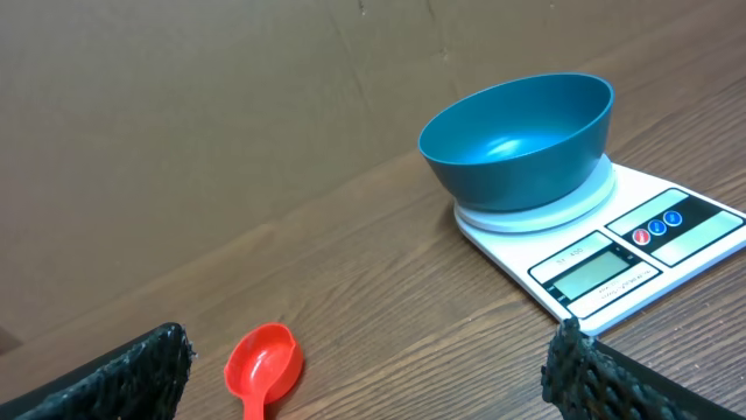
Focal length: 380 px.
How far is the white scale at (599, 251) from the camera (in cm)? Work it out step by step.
Actual size ≈ 16.0 cm
Opposite edges: (510, 275), (723, 204)
Apparent size = √((723 − 510)² + (275 − 204)²) = 225 px
Distance from the camera = focal length × actual size / apparent size = 380 × 16.0 / 225 = 27.0 cm
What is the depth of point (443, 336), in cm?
29.7
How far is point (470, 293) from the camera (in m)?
0.323
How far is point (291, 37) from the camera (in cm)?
53.1
